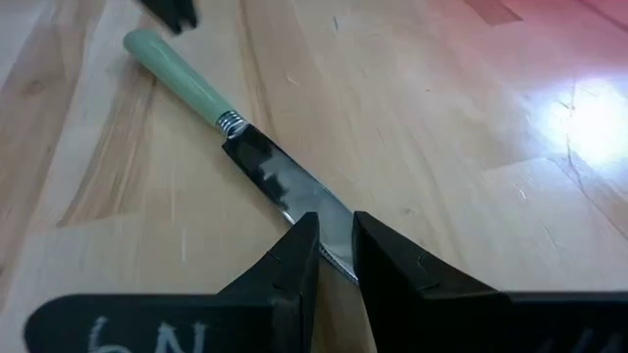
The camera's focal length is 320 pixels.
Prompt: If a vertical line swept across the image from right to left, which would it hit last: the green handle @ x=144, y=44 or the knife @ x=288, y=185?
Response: The green handle

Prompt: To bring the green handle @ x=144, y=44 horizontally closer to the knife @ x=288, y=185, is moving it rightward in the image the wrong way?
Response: No

